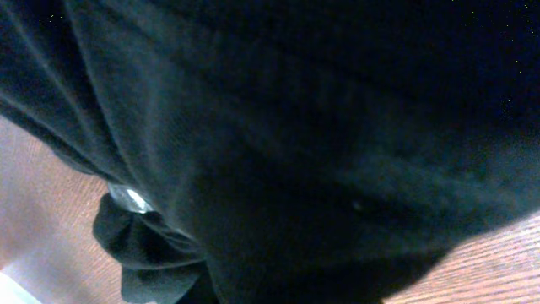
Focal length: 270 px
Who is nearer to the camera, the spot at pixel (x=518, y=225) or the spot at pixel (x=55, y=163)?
The spot at pixel (x=518, y=225)

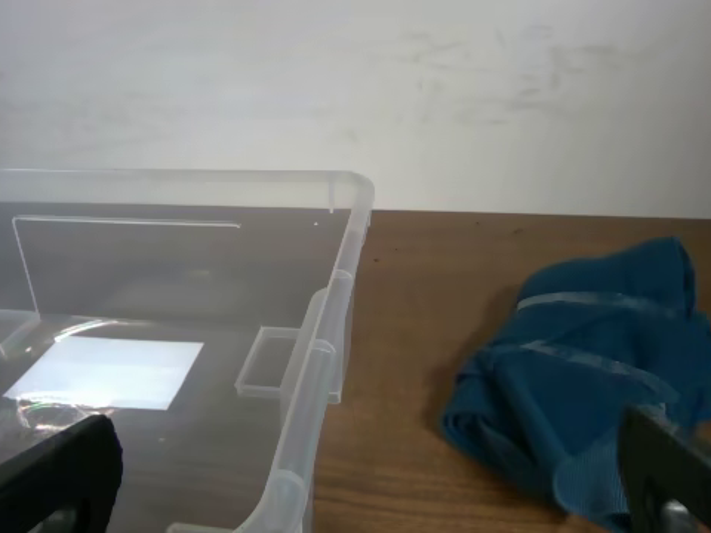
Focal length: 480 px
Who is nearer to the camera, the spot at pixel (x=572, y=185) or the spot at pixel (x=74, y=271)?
The spot at pixel (x=74, y=271)

